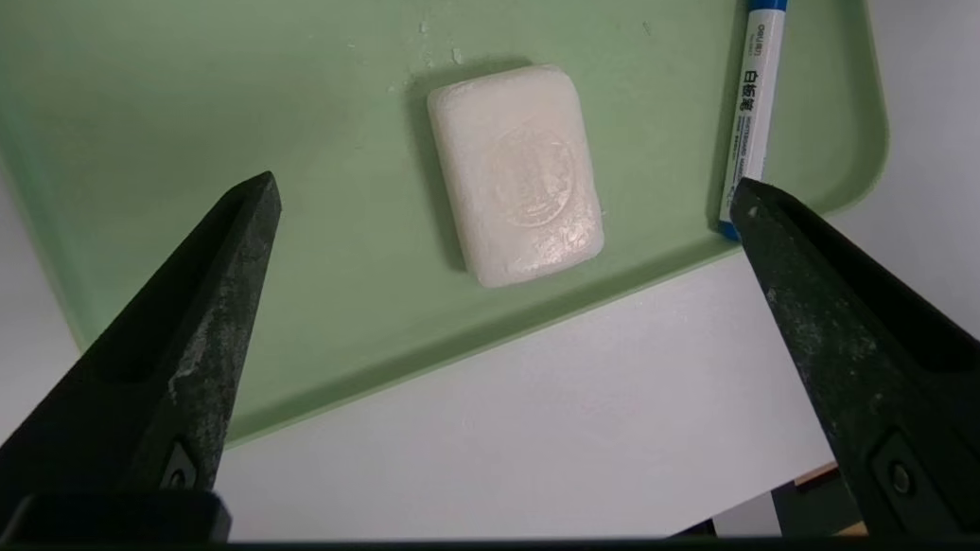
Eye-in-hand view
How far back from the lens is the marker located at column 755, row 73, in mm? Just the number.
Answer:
279
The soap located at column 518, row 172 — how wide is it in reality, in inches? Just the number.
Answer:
2.4
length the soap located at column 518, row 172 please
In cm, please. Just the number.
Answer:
8.6
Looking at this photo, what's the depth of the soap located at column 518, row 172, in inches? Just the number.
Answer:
9.7
